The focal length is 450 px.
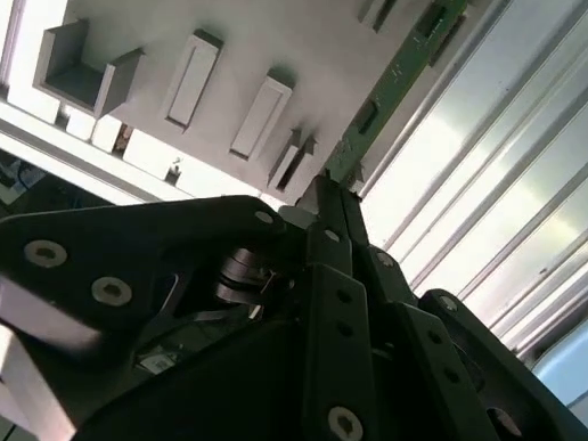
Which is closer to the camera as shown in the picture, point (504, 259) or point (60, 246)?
point (60, 246)

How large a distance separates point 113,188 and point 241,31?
0.146 meters

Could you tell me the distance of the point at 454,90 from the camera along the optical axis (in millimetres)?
277

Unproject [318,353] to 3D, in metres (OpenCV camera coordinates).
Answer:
(0.004, 0.022, 0.075)

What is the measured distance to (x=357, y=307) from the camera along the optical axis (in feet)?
0.310

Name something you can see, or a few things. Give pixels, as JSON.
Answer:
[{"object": "ram", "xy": [395, 74]}]

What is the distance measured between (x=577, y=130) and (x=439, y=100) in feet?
0.304

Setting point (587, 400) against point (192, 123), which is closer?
point (192, 123)

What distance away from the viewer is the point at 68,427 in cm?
6.3

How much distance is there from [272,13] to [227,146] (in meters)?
0.086

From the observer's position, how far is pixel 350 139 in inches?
6.82

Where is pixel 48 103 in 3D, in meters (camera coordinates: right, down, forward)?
(-0.160, -0.077, 0.297)

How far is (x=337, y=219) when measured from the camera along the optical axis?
0.482 feet

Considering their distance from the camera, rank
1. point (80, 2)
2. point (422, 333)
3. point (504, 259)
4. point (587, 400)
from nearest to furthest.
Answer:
point (422, 333) < point (80, 2) < point (504, 259) < point (587, 400)

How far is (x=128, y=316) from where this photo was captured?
0.232ft

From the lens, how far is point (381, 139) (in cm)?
29.3

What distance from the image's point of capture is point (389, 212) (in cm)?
32.3

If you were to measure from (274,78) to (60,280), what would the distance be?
217 millimetres
